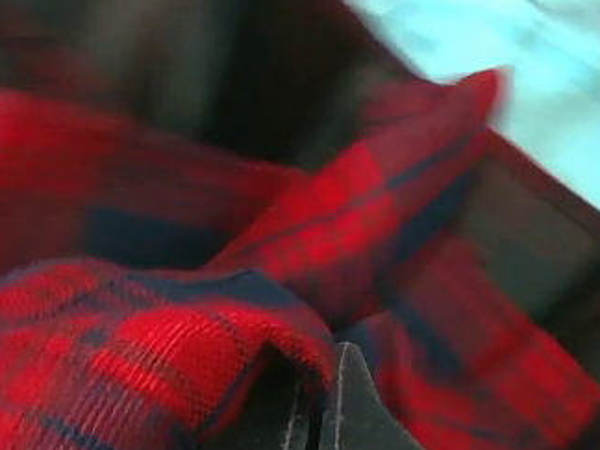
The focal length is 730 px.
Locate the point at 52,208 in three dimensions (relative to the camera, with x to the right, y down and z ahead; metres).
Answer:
(-0.053, -0.003, 0.162)

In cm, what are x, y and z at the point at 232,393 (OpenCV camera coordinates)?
(-0.9, 2.3, 9.9)

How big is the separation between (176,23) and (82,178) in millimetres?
55

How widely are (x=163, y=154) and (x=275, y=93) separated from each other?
0.176ft

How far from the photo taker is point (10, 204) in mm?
158

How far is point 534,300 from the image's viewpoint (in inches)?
8.66

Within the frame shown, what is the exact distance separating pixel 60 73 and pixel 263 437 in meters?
0.128

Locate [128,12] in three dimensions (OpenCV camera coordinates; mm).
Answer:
(-43, -54, 193)

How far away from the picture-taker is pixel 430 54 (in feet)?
0.858

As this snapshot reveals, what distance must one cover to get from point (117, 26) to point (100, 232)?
5.8 centimetres

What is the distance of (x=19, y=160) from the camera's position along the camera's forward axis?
0.157 meters

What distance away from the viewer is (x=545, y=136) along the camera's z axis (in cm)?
25.4

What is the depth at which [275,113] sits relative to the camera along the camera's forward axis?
0.713 ft

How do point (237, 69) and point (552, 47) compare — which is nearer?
point (237, 69)

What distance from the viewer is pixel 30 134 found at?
157mm

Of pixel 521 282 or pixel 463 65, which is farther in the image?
pixel 463 65

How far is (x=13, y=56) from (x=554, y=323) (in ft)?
0.554

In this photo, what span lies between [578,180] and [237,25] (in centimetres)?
12.9

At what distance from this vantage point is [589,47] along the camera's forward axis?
0.827ft

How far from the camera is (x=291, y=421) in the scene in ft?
0.333

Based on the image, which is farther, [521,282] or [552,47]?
[552,47]
